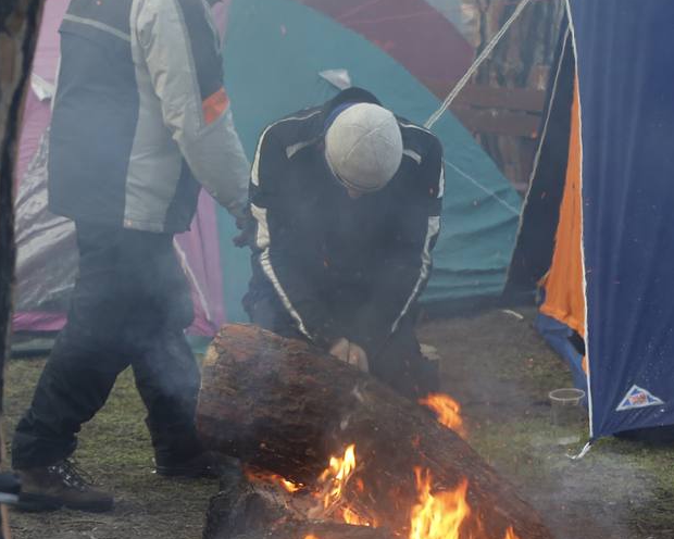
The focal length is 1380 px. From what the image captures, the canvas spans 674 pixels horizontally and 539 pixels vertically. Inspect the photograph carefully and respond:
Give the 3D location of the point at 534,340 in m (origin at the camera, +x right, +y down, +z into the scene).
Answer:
(1.27, 0.46, 8.87)

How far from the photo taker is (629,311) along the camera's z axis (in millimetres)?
6435

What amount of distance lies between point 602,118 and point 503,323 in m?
3.05

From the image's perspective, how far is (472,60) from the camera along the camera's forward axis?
1341 centimetres

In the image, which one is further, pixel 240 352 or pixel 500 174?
pixel 500 174

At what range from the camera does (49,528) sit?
5354 mm

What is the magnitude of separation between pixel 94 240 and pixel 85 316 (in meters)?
0.35

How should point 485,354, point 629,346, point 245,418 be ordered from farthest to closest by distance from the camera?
point 485,354, point 629,346, point 245,418

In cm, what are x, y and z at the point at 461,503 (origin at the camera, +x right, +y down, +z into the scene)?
(37, 70, 410)

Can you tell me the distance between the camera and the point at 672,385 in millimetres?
6458

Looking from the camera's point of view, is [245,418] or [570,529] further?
[570,529]

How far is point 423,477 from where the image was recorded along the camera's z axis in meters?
4.23

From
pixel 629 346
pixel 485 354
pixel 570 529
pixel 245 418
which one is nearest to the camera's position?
pixel 245 418

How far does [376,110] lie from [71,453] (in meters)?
1.91

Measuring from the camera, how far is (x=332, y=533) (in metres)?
3.67

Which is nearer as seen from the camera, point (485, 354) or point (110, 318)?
point (110, 318)

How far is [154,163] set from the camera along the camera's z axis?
5.67 meters

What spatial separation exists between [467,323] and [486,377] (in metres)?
1.35

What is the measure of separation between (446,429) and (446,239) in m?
5.16

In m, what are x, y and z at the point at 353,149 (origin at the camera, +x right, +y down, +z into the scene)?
(0.07, -0.47, 5.45)

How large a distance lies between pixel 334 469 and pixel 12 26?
2.31 metres

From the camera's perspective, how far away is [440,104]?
31.6 feet

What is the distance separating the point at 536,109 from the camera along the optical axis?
10432 millimetres
